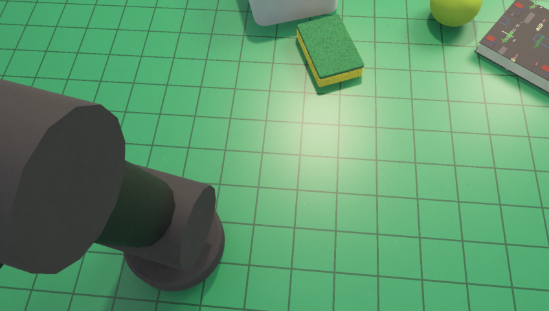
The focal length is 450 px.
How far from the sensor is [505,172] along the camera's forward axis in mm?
581

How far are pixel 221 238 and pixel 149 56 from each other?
32.6 cm

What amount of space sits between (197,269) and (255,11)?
401 mm

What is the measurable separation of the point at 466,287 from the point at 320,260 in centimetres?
16.9

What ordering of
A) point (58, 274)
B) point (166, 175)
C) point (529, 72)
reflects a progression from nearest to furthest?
point (166, 175) → point (58, 274) → point (529, 72)

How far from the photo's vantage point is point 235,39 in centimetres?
69.9

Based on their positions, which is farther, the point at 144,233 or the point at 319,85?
the point at 319,85

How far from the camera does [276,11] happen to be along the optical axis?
68.7 cm

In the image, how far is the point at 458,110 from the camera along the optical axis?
0.627 m

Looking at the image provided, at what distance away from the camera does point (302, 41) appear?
0.671 metres

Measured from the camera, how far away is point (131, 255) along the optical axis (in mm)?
511

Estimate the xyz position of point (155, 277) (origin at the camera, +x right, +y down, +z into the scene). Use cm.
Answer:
(-13.3, 13.6, 49.9)

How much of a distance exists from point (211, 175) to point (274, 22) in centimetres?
27.5

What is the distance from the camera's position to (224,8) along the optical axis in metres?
0.730

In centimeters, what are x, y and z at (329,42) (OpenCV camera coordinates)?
(8.0, -16.5, 65.7)

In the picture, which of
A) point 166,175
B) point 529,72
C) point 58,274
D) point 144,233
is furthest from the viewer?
point 529,72

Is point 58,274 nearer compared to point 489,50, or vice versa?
point 58,274

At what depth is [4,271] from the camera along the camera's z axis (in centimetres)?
54.3

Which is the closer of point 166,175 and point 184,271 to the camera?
point 166,175

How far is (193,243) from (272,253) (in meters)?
0.128

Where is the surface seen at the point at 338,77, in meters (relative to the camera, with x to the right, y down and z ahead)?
(0.092, -0.112, 0.642)

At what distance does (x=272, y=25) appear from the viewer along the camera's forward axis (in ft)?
2.328

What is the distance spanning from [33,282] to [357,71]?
0.500m
